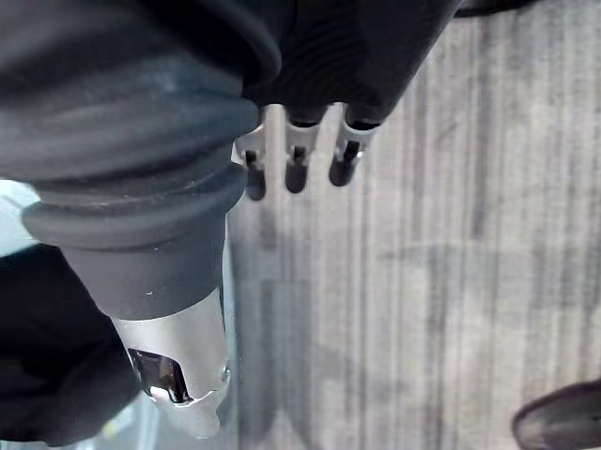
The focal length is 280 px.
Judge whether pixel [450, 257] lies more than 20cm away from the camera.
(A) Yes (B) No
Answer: A
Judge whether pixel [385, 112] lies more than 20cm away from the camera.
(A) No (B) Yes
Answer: A
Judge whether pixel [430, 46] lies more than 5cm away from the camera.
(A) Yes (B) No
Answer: A
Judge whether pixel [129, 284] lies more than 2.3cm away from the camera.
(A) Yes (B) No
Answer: A
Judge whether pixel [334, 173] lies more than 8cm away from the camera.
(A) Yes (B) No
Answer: A
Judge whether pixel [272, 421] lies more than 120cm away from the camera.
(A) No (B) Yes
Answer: A
